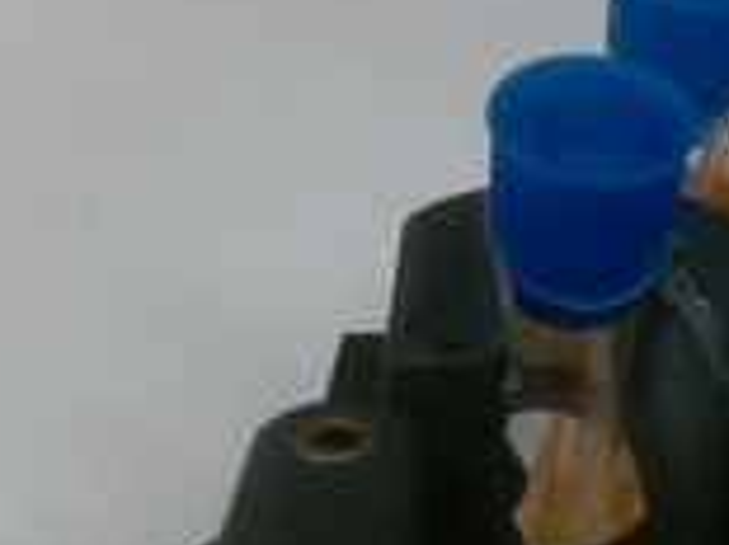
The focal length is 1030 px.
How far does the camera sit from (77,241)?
24.4 centimetres

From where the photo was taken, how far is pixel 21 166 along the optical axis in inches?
10.28

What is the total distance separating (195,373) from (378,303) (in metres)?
0.04

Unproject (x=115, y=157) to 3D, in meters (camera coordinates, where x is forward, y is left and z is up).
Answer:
(0.261, 0.062, 0.029)

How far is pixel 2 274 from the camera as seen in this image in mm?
238

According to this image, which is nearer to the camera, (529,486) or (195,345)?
(529,486)

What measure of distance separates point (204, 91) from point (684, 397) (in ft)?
0.71

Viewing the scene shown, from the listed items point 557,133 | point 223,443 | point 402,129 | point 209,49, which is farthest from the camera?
point 209,49

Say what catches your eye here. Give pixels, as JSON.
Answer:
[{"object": "blue-capped transparent test tube", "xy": [585, 199]}]

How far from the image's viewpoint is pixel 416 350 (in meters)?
0.08

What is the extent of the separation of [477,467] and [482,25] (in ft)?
0.76

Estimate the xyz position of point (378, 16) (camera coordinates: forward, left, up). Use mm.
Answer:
(296, -5, 75)

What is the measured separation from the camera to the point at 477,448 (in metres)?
0.08

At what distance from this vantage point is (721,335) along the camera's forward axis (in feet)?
0.25

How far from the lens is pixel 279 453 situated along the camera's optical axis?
0.07 metres

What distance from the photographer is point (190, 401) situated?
0.702 feet

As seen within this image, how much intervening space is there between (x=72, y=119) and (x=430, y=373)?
0.22m

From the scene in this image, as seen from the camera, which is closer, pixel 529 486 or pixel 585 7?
pixel 529 486
